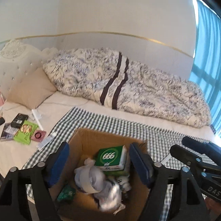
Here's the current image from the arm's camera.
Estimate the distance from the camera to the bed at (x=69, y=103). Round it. Approx. 69cm.
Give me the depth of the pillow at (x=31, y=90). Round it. Approx. 63cm.
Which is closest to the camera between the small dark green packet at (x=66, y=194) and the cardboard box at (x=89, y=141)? The small dark green packet.
